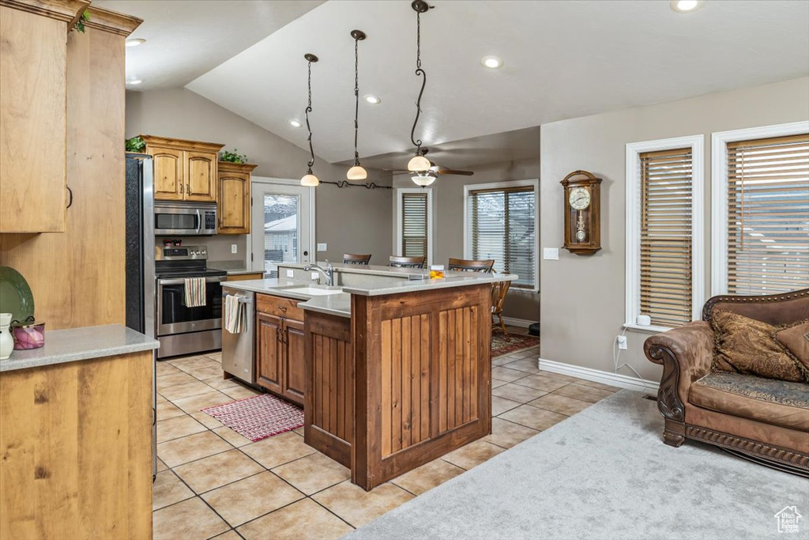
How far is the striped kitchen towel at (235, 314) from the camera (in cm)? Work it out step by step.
Edge pixels: (235, 294), (234, 334)
Actual span ≈ 34.6 cm
Apparent span = √((235 - 234)² + (334 - 294)²) = 40 px
Focal length ≈ 490 px
Depth = focal length · actual span / apparent span = 490 · 34.6 / 40 = 423.9 cm
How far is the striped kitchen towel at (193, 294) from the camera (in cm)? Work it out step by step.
Edge pixels: (194, 277), (194, 307)
Actual span ≈ 33.8 cm
Apparent span = 307 - 277 = 30 px
Depth = focal length · actual span / apparent span = 490 · 33.8 / 30 = 552.1 cm
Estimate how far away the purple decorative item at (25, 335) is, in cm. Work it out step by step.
Edge pixels: (11, 332), (45, 332)
Actual span ≈ 11.7 cm
Apparent span = 45 - 11 = 34 px
Depth = focal length · actual span / apparent span = 490 · 11.7 / 34 = 168.6 cm
